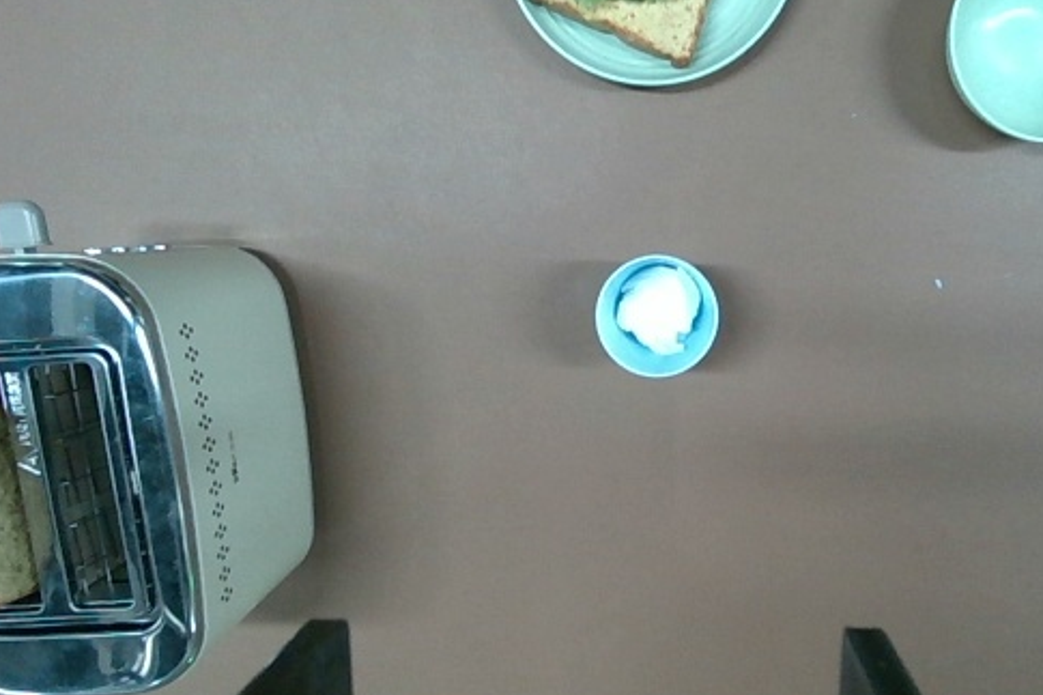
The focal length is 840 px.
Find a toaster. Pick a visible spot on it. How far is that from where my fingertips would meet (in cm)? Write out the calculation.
Where the fingertips would meet: pixel (597, 673), depth: about 16.4 cm
Toaster: pixel (138, 364), depth: about 43.4 cm
Ahead = object depth - fingertip depth = 43.4 - 16.4 = 27.0 cm
Right of the fingertips: about -25.8 cm
Down from the fingertips: about -5.9 cm
Straight-line distance = sqrt(ahead^2 + right^2 + down^2) = sqrt(27.0^2 + (-25.8)^2 + (-5.9)^2) = 37.8 cm
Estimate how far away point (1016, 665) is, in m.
0.645
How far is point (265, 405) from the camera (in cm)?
54.6
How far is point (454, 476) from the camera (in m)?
0.628
